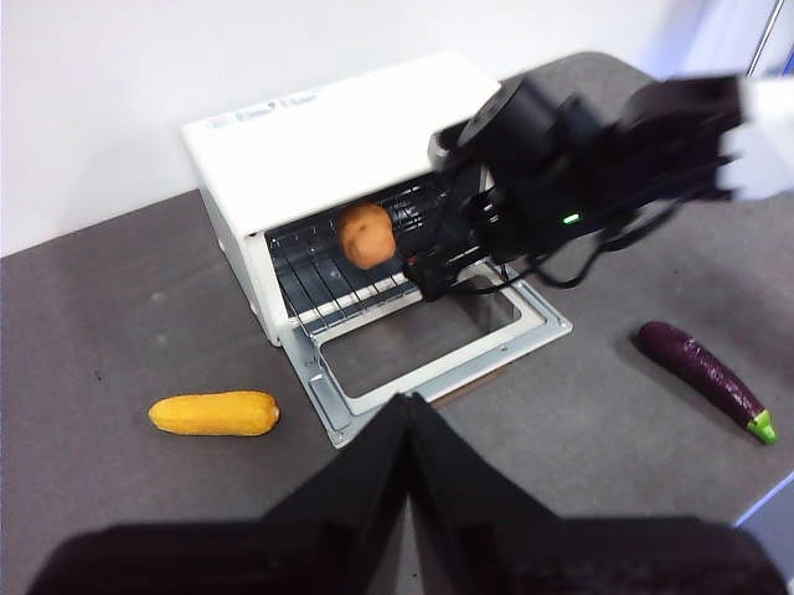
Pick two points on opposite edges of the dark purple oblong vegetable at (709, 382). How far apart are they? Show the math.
Actual size ≈ 3.7 cm
Edges: (701, 393), (723, 365)
Apparent size = √((723 - 701)² + (393 - 365)²) = 36 px
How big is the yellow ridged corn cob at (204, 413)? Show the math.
Actual size ≈ 13.4 cm
Edges: (149, 413), (278, 413)
Apparent size = 278 - 149 = 129 px
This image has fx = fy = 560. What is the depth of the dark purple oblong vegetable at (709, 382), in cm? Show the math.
Distance = focal length · actual size / apparent size = 560 · 3.7 / 36 = 57.6 cm
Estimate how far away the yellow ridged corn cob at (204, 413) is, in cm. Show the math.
Distance = focal length · actual size / apparent size = 560 · 13.4 / 129 = 58.2 cm
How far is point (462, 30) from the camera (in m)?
0.948
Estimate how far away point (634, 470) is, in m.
0.558
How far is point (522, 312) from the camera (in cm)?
64.7
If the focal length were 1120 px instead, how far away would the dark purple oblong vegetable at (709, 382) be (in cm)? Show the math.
Distance = focal length · actual size / apparent size = 1120 · 3.7 / 36 = 115.1 cm
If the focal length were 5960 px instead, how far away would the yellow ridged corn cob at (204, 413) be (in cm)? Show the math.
Distance = focal length · actual size / apparent size = 5960 · 13.4 / 129 = 619.1 cm
